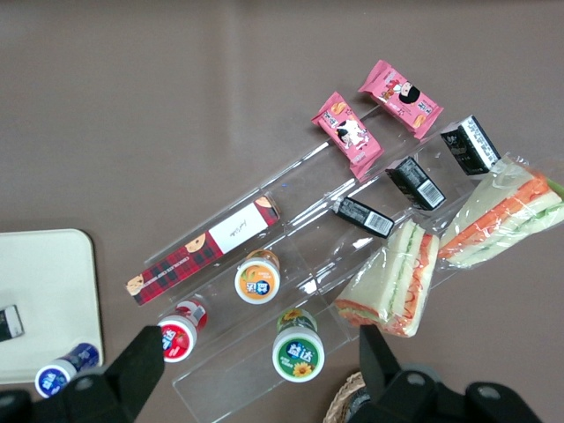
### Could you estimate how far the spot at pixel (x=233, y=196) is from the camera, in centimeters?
57.6cm.

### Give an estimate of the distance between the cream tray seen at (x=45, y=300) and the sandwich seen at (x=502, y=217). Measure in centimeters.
70.8cm.

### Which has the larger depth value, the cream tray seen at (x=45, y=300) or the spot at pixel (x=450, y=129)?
The cream tray seen at (x=45, y=300).

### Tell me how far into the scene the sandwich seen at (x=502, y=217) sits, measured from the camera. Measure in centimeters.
35.4cm.

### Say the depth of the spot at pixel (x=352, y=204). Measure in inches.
17.1in.

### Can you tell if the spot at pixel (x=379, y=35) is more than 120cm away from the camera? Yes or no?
No.

